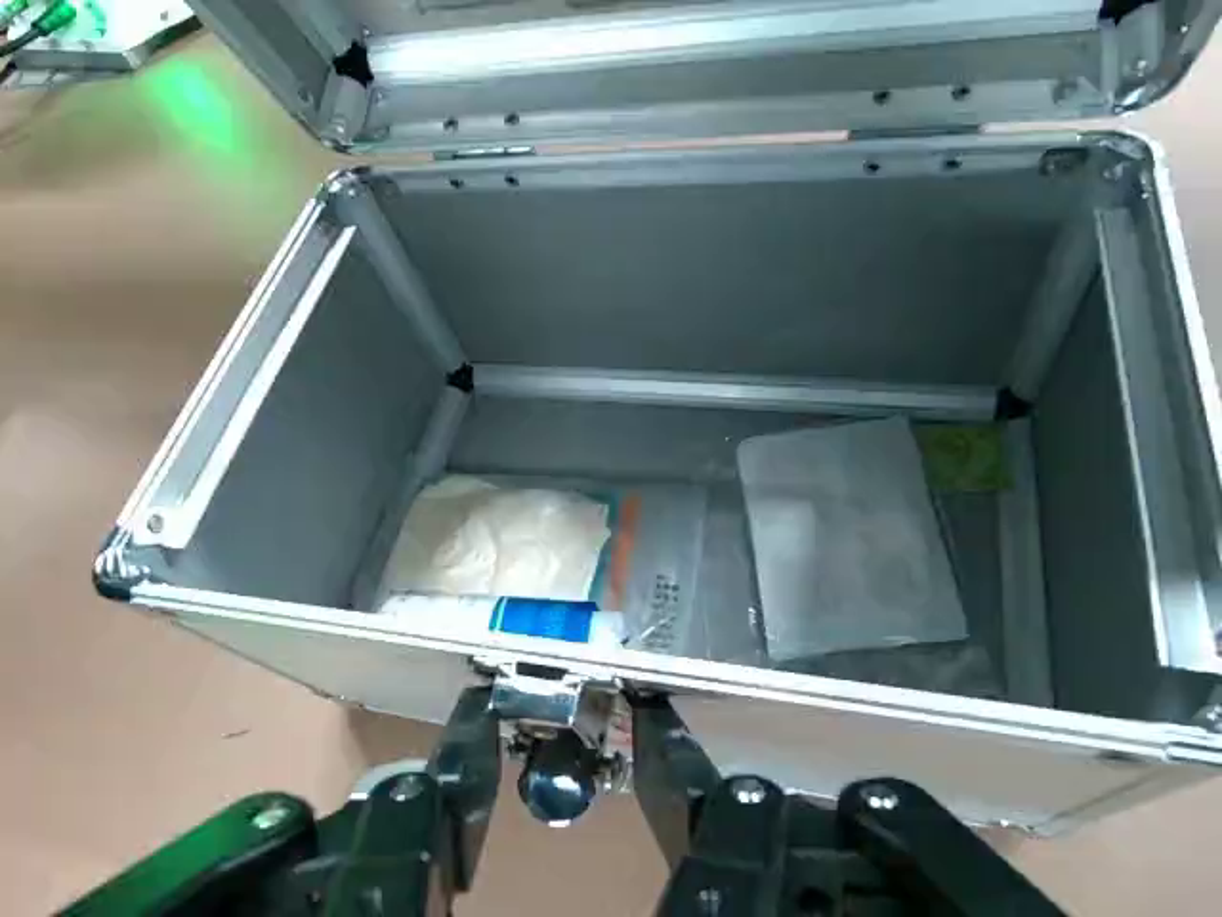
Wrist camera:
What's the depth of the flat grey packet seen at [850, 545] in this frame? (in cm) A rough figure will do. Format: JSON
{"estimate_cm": 26}

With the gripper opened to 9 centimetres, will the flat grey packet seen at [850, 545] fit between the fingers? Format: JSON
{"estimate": true}

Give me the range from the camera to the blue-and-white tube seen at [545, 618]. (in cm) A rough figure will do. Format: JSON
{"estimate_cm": 25}

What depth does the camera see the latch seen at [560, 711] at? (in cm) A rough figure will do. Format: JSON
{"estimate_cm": 14}

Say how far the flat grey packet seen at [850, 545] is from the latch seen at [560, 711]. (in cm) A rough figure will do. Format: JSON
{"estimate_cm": 15}

